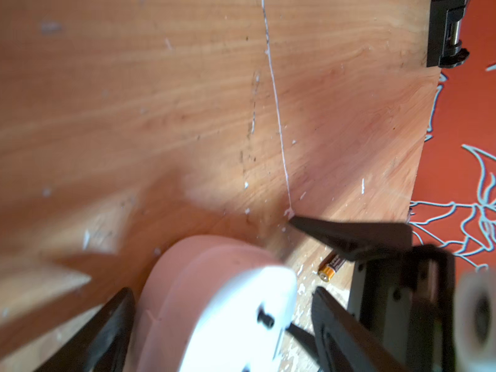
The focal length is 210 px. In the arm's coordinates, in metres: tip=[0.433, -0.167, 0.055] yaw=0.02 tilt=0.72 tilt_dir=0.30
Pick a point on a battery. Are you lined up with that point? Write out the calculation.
Battery: at (333, 266)
Going straight down, the gripper lands at: (223, 298)
Error right in the picture ~ 0.194 m
Error up in the picture ~ -0.093 m, ignoring height (the point only appears above the landing spot because of the viewpoint)
Picture right, in the arm's axes = (cos(yaw), sin(yaw)) = (cos(0.02), sin(0.02)) = (1.000, 0.020)
Picture up, in the arm's axes = (-sin(yaw), cos(yaw)) = (-0.020, 1.000)
Move = error right * picture right + error up * picture up = 0.194 * (1.000, 0.020) + (-0.093) * (-0.020, 1.000) = (0.196, -0.089) m
Goal = tip + move = (0.433, -0.167) + (0.196, -0.089) = (0.629, -0.256) m
Length of the move = sqrt(0.196**2 + (-0.089)**2) = 0.215 m
Lined up (within 0.02 m)? 0.215 >= 0.02, so no
